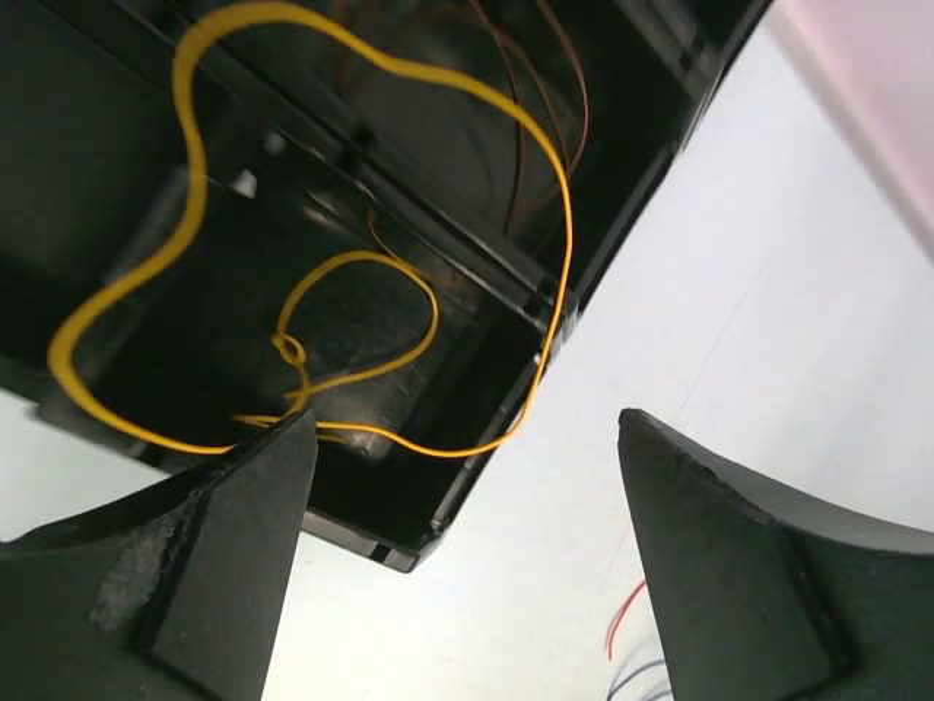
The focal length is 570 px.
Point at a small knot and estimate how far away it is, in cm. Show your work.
Pixel: (286, 343)
Edge pixels: (280, 333), (301, 364)
Apparent size = sqrt((301 - 280)^2 + (364 - 333)^2) = 37 px
Real size: about 1.8 cm
Depth = focal length * real size / apparent size = 570 * 1.8 / 37 = 27.7 cm
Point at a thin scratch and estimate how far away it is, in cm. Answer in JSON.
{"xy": [766, 259], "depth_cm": 38.3}
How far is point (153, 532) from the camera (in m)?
0.07
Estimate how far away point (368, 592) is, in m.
0.31
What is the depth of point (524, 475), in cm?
33.4
